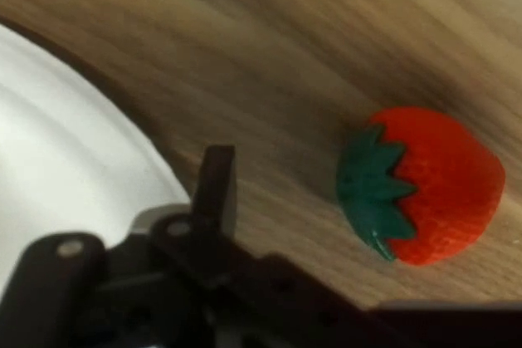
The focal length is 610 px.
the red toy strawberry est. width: 4.4 cm
